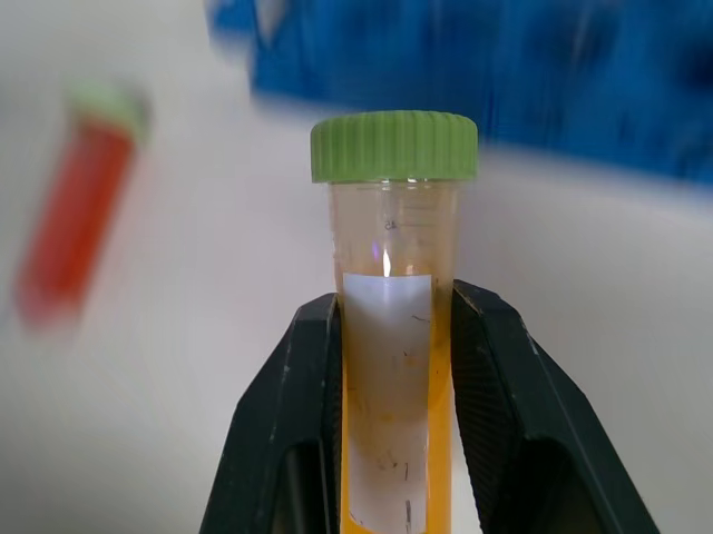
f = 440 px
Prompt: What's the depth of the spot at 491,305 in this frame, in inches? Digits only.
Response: 3.2

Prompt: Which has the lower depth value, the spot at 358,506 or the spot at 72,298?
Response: spot at 358,506

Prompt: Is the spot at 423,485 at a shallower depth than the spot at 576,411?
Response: No.

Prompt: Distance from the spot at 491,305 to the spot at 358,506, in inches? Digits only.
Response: 2.2

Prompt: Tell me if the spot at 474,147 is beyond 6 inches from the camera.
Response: No.

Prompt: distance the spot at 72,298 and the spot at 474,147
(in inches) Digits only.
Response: 7.9

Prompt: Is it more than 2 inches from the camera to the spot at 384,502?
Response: Yes.

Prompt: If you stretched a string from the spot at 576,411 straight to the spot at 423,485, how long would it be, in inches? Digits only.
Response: 1.9

